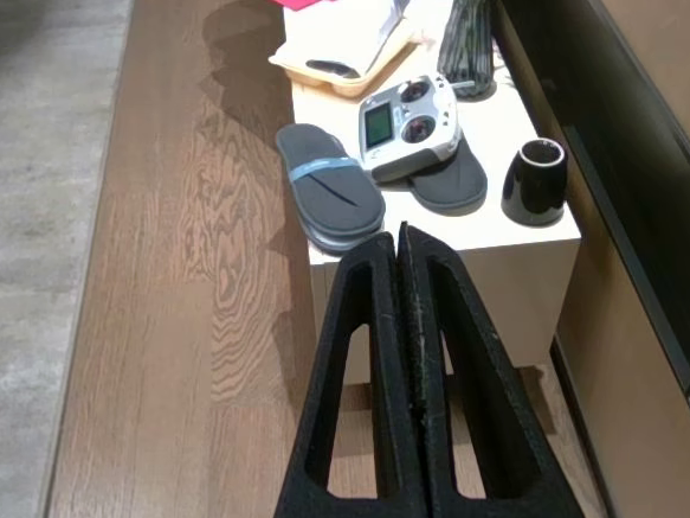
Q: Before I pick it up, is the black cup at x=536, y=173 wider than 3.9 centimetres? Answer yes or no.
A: yes
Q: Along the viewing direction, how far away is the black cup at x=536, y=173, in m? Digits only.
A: 1.052
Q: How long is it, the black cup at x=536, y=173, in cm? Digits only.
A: 12.1
